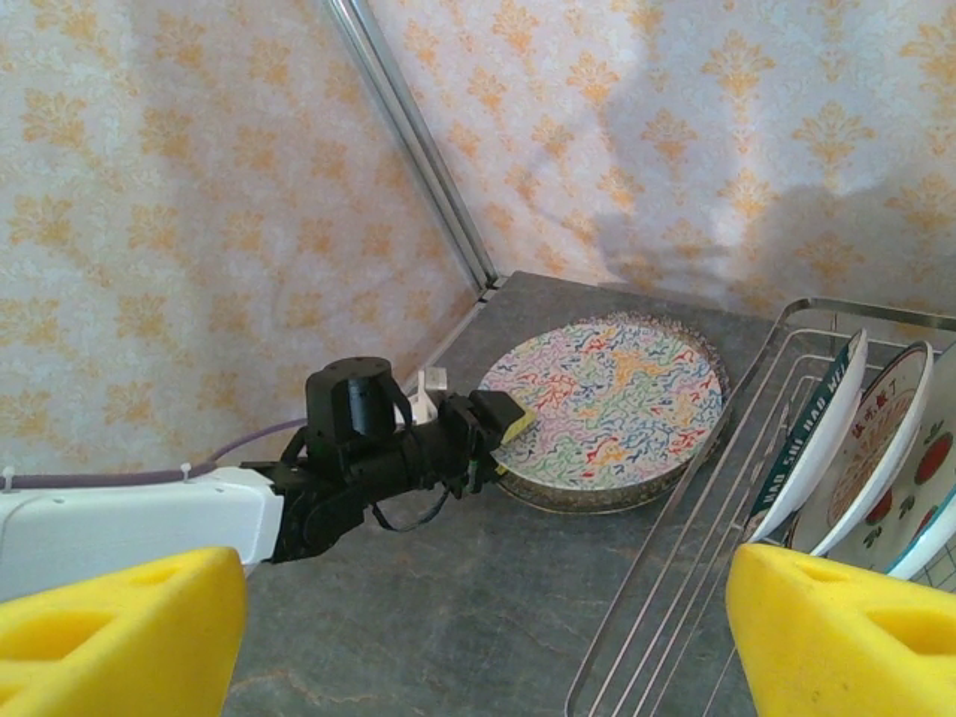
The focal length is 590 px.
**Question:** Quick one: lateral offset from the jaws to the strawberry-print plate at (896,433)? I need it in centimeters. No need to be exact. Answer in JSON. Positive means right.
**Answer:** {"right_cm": 23}

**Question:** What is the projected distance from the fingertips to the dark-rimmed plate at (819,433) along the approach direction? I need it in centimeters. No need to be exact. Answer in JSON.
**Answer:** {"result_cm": 22}

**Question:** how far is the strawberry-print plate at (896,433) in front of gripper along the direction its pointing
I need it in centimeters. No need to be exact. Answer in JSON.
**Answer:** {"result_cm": 21}

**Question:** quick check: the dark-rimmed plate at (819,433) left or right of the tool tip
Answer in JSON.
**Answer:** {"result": "right"}

